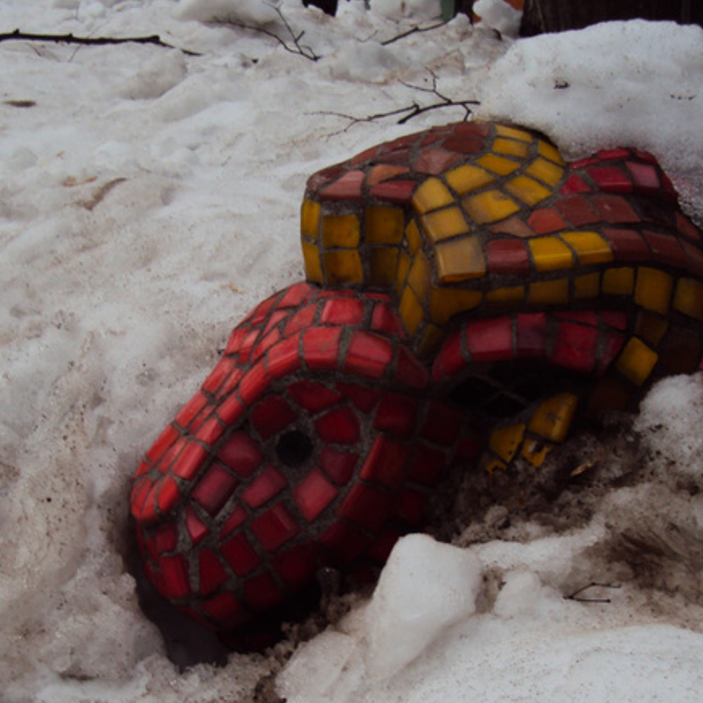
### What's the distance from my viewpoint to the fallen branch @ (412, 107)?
The camera is 1651 millimeters from the fallen branch @ (412, 107).

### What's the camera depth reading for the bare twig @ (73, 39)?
Its depth is about 2171 millimeters.

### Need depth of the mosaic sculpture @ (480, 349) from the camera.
Roughly 970 millimeters from the viewpoint.

